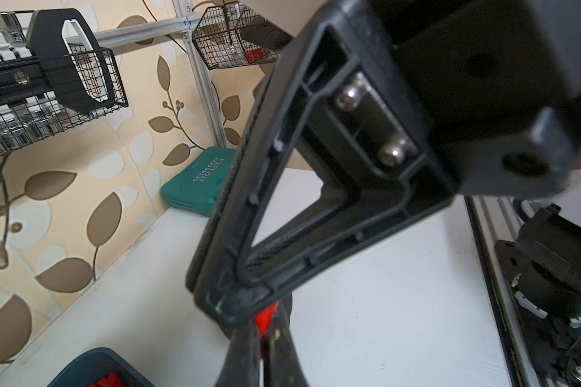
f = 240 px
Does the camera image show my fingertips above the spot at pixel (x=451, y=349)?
Yes.
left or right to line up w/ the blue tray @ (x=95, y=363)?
Left, judging by the image.
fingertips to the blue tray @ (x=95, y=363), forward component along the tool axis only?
13.0 cm forward.
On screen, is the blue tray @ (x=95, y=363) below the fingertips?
Yes.
